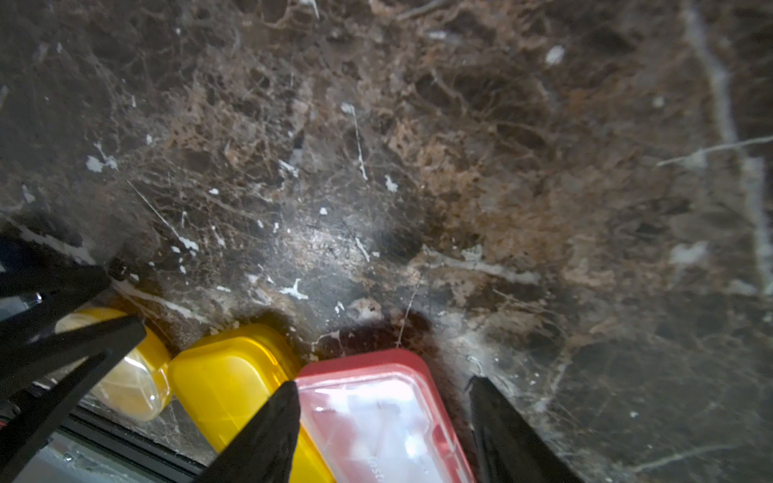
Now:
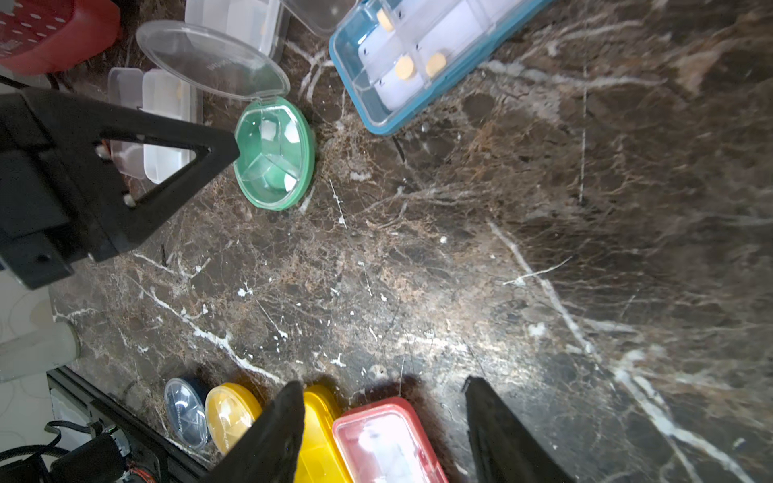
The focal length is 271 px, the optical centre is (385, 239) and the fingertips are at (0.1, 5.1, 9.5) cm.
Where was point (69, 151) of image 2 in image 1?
out of view
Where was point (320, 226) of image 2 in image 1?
[254, 10]
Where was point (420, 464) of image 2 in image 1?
[432, 442]
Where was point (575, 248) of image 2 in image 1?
out of view
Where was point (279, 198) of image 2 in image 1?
out of view
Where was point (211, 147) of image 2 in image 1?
out of view
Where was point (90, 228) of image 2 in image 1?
out of view
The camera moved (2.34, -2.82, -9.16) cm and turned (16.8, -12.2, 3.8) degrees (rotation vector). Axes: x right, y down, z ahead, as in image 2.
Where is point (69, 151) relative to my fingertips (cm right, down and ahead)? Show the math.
In image 1: out of view, so can't triangulate
Estimated depth ≈ 11.2 cm
Right of the camera ≈ -13.1 cm
Down from the camera ≈ -3.4 cm
From the fingertips = (right, down, depth) − fingertips = (-13.1, -3.4, 11.2) − (0.1, 5.1, 9.5) = (-13.2, -8.5, 1.7) cm
Would the fingertips close on that exact spot? no
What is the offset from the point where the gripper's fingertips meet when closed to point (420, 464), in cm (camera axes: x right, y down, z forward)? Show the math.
In image 1: (432, 442)
Lens distortion: small
Corrected for the turn = (432, 442) rotated by (-16.8, 12.2, -3.8) degrees = (549, 629)
Shift in y = 629 − 464 = 165 px
Pixels from centre = 629 − 239 = 390 px
Depth = (focal length × move down − pixels from centre × move ahead) / shift = (271 × (-2.82) − 390 × (-9.16)) / 165 = (-764.22 − (-3572.4)) / 165 = 2808.18 / 165 = 17.0 cm
Right of the camera ≈ 2.2 cm
Down from the camera ≈ 13.2 cm
From the fingertips = (right, down, depth) − fingertips = (2.2, 13.2, 17.0) − (0.1, 5.1, 9.5) = (2.1, 8.1, 7.5) cm
Would the fingertips close on that exact spot? no
